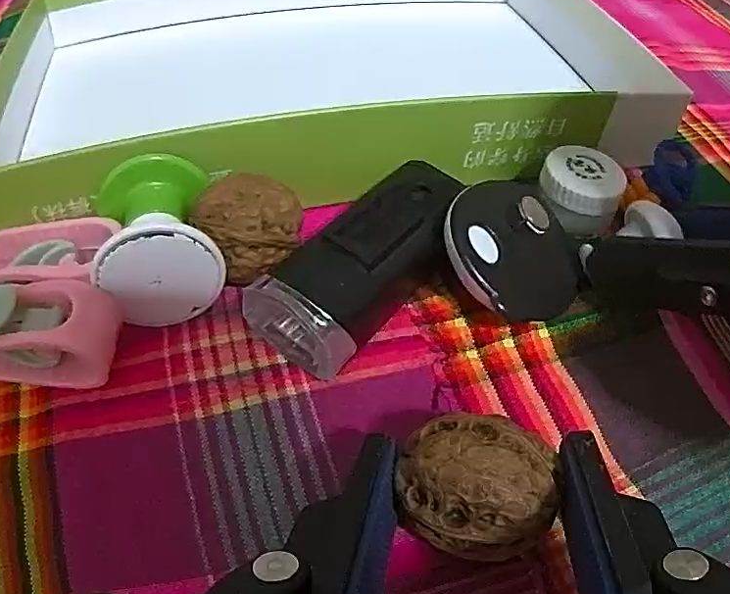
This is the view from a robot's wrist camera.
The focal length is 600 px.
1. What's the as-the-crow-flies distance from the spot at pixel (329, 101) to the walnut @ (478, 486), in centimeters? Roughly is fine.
16 centimeters
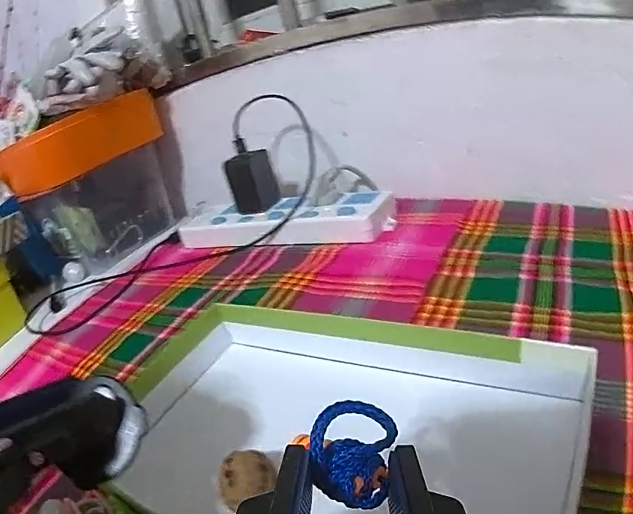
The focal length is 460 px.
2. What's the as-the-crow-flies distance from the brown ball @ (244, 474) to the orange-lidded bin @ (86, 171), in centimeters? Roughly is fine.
48 centimeters
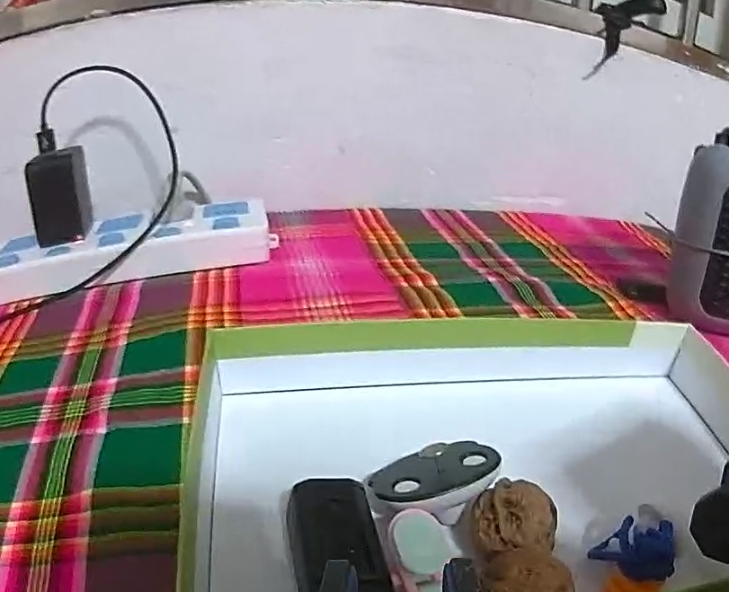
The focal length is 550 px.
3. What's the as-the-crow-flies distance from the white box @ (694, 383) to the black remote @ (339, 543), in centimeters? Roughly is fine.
21 centimeters
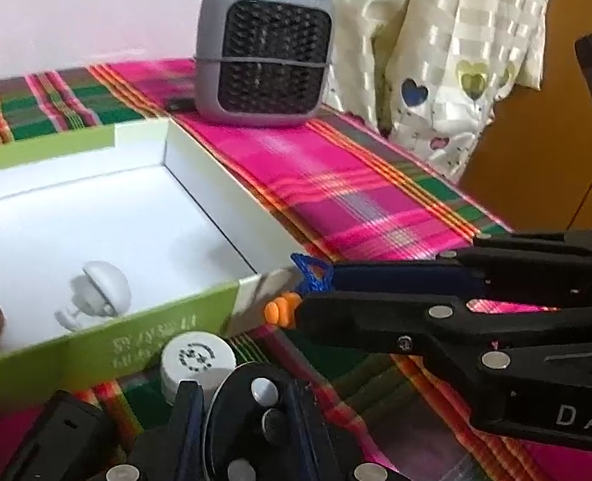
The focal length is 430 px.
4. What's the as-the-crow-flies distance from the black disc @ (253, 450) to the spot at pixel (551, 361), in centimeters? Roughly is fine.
8 centimeters
